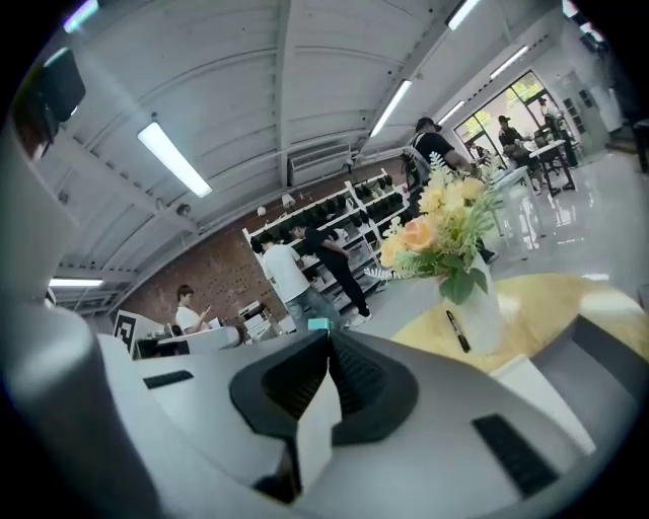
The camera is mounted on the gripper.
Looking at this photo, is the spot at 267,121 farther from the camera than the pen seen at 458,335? Yes.
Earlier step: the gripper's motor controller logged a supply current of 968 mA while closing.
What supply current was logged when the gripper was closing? 968 mA
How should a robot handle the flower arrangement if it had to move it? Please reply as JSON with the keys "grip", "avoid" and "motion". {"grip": "hold the white vase around its body", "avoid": "squeezing the petals or leaves", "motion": "lift slowly and keep it upright"}
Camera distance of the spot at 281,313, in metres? 2.70 m.
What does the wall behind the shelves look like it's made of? It seems to be made of reddish-brown brick.
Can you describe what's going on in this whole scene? This is a wide fisheye view of a bright indoor space with long ceiling lights, a glossy floor and several people around. Two people stand at white shelves by a brick wall, one sits at a desk on the left, and others are near the windows at the back. Up close there is a gripper and a round table with a flower arrangement and a pen.
